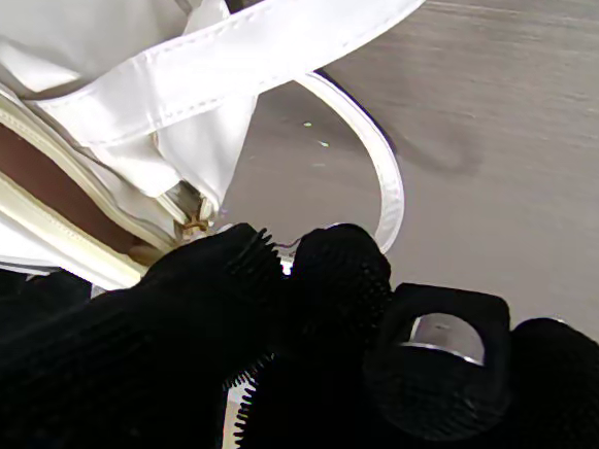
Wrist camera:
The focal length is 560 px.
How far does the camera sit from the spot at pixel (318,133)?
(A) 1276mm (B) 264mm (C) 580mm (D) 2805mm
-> B
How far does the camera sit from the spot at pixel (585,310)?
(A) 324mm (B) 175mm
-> A
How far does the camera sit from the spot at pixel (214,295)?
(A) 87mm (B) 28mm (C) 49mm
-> A
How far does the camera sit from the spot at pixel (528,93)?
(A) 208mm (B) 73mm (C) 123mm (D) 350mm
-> A
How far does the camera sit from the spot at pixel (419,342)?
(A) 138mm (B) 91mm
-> B
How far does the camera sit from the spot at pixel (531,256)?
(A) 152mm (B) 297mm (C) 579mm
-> B
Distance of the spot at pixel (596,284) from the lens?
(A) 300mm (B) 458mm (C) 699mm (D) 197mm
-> A
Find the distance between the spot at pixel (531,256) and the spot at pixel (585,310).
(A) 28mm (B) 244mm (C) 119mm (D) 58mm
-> D
